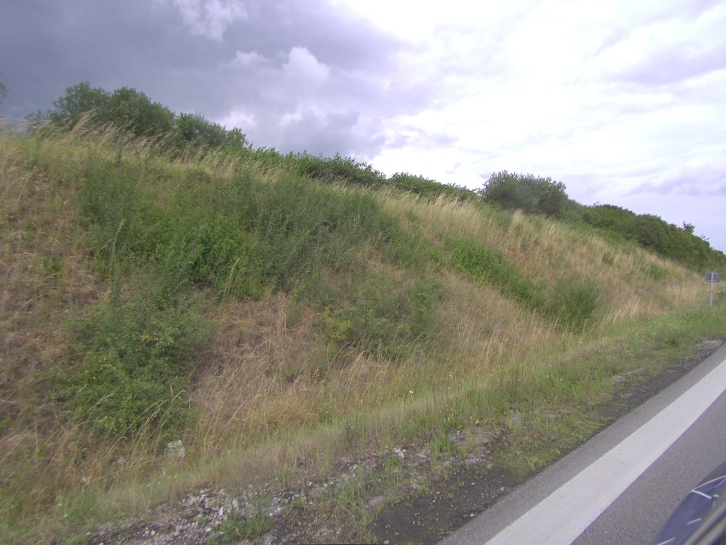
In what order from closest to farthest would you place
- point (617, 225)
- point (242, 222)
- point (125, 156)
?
1. point (242, 222)
2. point (125, 156)
3. point (617, 225)

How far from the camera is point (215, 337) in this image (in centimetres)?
651

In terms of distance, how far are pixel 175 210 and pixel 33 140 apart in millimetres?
3606

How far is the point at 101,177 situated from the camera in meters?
8.55

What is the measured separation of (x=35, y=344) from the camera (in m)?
5.13

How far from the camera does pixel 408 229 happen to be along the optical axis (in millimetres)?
14071

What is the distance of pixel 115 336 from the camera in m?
4.93

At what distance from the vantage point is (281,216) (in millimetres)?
9964

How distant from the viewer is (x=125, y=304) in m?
5.07

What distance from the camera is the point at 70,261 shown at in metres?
6.29

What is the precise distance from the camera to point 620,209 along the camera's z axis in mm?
55113

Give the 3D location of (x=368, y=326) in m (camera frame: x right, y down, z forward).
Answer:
(0.09, 0.91, 7.88)

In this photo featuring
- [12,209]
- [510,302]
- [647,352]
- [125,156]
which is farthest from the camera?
[510,302]

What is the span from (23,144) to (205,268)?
4.74m

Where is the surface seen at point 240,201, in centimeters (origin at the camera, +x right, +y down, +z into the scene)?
(-283, -157, 1028)

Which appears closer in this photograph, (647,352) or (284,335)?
(284,335)

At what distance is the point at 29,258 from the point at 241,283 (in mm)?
3049

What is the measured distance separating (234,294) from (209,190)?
3.24 meters

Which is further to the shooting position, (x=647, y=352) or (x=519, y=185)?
(x=519, y=185)

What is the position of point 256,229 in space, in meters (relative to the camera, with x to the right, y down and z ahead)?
(-2.25, -0.87, 9.34)

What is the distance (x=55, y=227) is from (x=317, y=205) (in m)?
6.89

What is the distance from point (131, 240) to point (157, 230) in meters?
0.45
